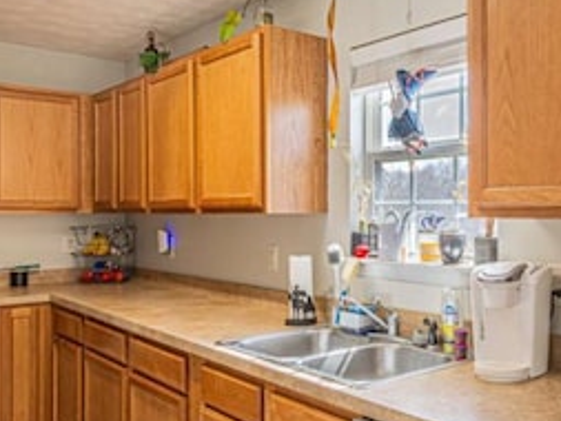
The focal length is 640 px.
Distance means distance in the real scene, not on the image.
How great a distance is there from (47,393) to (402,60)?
8.97ft

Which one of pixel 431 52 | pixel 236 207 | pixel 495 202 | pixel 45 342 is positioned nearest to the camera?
pixel 495 202

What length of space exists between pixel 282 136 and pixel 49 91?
211 centimetres

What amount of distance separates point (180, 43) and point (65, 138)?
3.07ft

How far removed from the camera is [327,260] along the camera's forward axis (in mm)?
2824

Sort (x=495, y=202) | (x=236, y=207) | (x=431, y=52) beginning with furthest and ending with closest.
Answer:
1. (x=236, y=207)
2. (x=431, y=52)
3. (x=495, y=202)

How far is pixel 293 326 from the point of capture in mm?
2628

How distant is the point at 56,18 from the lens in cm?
392

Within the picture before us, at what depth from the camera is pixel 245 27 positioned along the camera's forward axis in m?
3.51

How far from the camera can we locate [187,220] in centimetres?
417

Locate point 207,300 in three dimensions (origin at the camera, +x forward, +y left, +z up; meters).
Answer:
(3.51, 0.35, -0.48)

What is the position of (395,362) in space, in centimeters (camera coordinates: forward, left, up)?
(219, -41, -54)

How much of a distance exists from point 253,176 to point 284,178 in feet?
0.42

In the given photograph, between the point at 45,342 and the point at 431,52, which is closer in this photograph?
the point at 431,52

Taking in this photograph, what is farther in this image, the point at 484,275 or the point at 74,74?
the point at 74,74

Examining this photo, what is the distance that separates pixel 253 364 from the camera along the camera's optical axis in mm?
2009

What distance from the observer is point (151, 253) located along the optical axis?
4.58 meters

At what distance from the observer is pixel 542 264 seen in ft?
5.99

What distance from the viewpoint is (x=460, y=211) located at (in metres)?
2.28

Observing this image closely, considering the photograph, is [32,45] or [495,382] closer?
[495,382]

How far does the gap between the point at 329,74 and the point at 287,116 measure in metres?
0.28

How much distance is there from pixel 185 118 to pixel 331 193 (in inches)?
35.6

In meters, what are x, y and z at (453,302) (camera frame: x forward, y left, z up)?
(2.05, -0.58, -0.31)
